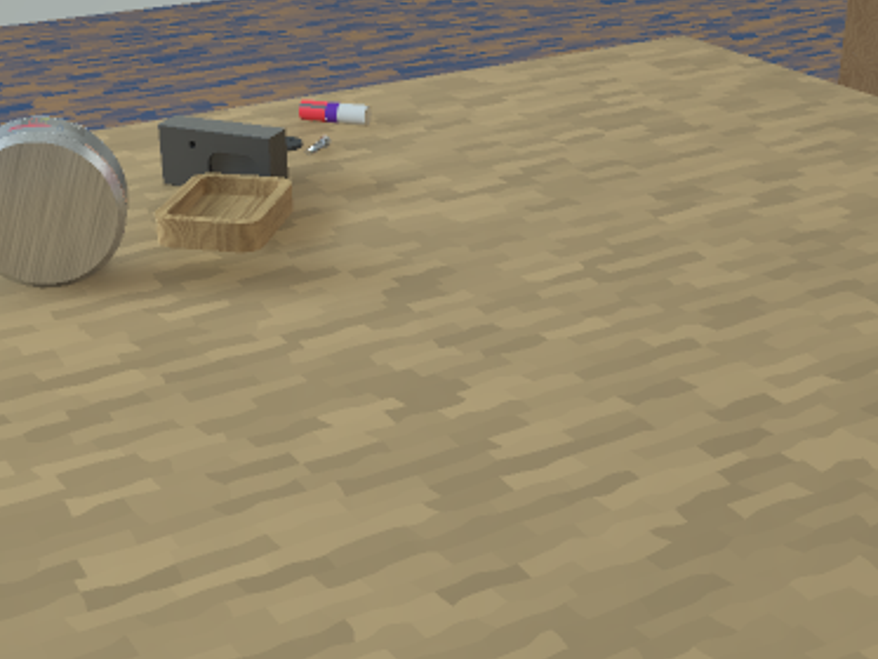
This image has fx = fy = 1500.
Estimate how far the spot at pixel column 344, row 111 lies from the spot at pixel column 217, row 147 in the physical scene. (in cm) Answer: 15.7
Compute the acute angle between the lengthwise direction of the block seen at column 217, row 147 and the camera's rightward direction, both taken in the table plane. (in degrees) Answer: 22
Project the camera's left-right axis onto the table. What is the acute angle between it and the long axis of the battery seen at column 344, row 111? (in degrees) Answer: 18
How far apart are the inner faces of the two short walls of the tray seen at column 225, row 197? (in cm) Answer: 6.8
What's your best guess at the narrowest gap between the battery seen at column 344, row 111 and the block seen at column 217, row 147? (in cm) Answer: 13.0
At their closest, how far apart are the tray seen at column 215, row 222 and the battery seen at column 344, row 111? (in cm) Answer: 16.2
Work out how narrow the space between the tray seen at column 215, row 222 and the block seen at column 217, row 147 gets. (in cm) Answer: 0.8
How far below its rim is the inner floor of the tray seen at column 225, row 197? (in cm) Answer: 1.1
